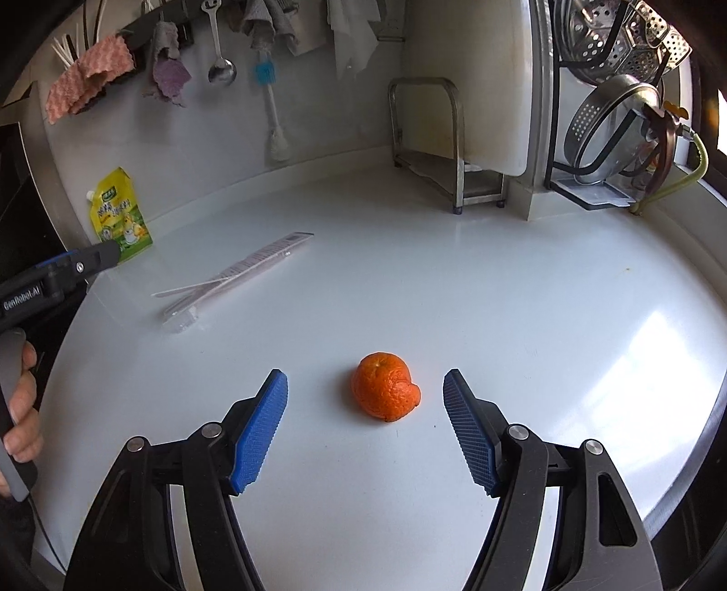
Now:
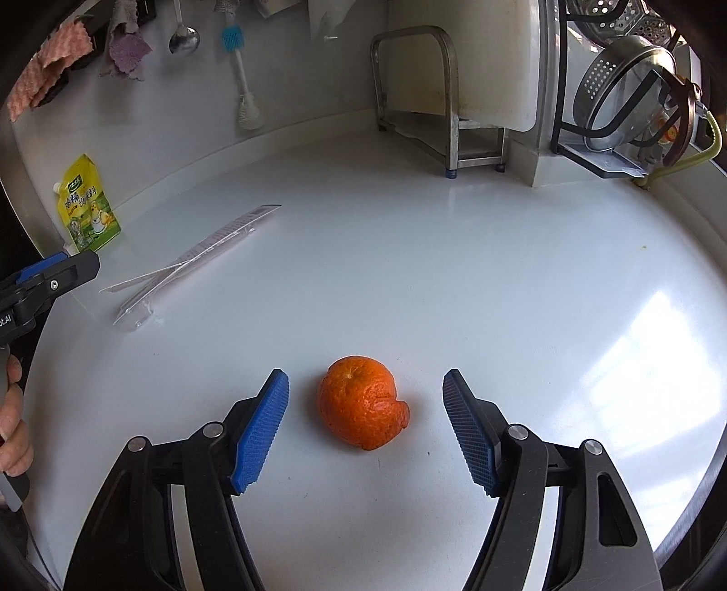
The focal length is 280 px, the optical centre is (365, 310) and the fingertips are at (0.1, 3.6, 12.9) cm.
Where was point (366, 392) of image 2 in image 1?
[390, 375]
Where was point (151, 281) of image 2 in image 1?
[195, 291]
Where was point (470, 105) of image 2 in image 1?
[474, 152]
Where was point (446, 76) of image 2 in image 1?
[454, 124]
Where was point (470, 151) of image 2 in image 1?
[474, 189]
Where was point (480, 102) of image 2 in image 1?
[482, 150]
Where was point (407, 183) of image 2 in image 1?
[420, 217]
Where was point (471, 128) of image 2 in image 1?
[475, 171]
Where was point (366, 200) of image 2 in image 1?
[385, 232]
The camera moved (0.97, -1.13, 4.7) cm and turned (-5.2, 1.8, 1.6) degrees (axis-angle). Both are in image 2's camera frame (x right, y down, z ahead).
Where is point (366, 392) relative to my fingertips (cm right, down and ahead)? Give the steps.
Same point in image 1: (390, 375)
Lens distortion: small
With the camera's turn undone = (390, 375) rotated by (5.2, -1.8, -1.6) degrees = (382, 348)
Disparity in y = 348 - 392 = -44 px
Pixels from centre = 348 - 310 = 38 px
Depth = (focal length * move down - pixels from centre * move ahead) / disparity = (280 * (-1.13) - 38 * 4.7) / (-44) = (-316.4 - 178.6) / (-44) = -495 / (-44) = 11.2 cm
Right of the camera = (x - centre x) * depth / focal length = (366 - 365) * 11.2 / 280 = 0.0 cm
Down from the camera = (y - centre y) * depth / focal length = (392 - 310) * 11.2 / 280 = 3.3 cm
From the fingertips = (right, down, depth) - fingertips = (0.0, 3.3, 11.2) - (0.1, 3.6, 12.9) = (-0.1, -0.3, -1.7) cm
Between the fingers? yes
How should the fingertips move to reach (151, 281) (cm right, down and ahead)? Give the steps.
Same point in image 1: (195, 291)
Lens distortion: too large to triangulate
Estimated depth: about 21.9 cm
Right of the camera: about -21.3 cm
Down from the camera: about -2.9 cm
From the fingertips = (right, down, depth) - fingertips = (-21.3, -2.9, 21.9) - (0.1, 3.6, 12.9) = (-21.4, -6.5, 9.0) cm
Between the fingers? no
